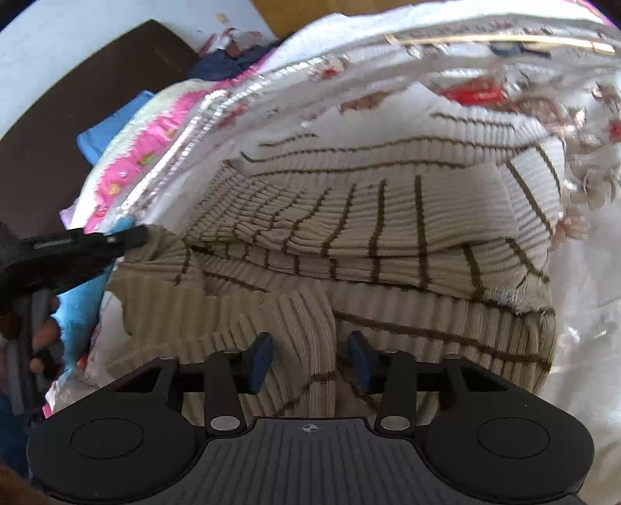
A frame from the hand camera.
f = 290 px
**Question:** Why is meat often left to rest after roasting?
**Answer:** So it keeps its juices

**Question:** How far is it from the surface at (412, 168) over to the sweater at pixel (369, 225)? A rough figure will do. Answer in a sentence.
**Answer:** The 3D distance between the surface at (412, 168) and the sweater at pixel (369, 225) comes to 0.07 m.

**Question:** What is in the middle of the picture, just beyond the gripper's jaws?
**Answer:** A beige striped knit garment

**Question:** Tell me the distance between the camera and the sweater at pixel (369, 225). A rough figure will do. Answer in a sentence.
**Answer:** The camera is separated from the sweater at pixel (369, 225) by 0.19 m.

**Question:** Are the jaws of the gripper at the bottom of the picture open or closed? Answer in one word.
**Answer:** Open

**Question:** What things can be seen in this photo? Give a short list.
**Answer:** Striped knit garment, clear plastic, other fabrics, black grippers, a hand

